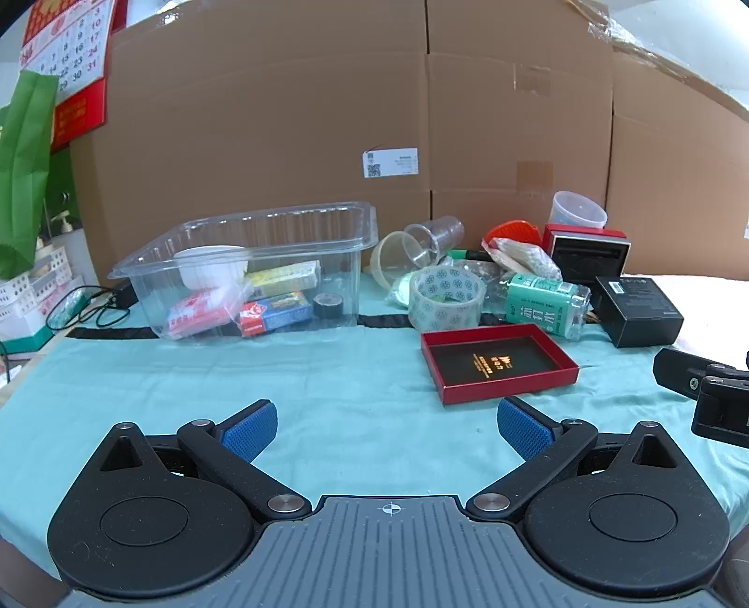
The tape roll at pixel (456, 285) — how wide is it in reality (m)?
Roughly 0.085 meters

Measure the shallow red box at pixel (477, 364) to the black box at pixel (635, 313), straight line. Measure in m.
Roughly 0.211 meters

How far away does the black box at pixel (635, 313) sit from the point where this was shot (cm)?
Roughly 34.2 centimeters

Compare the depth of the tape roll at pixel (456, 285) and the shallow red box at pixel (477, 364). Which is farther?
The tape roll

